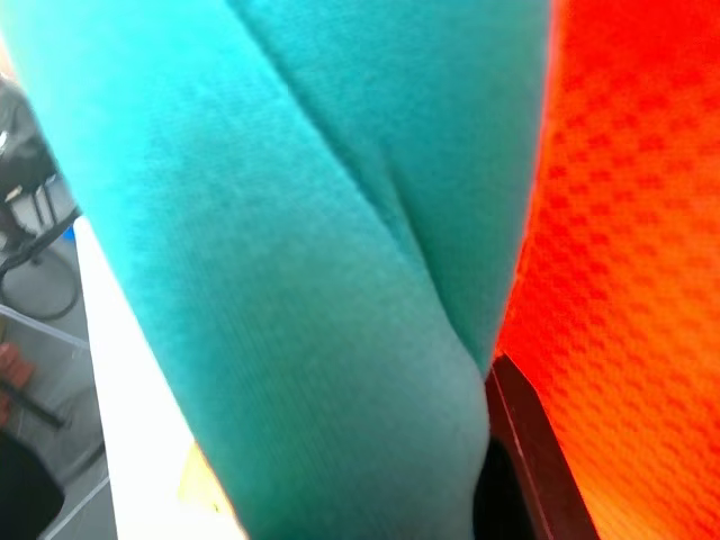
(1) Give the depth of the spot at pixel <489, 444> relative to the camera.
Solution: About 6.2 centimetres.
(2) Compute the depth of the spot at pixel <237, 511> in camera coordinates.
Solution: About 5.5 centimetres.
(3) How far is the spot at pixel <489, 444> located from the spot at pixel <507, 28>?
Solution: About 5.6 centimetres.
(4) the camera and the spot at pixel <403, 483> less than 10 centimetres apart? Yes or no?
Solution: Yes.
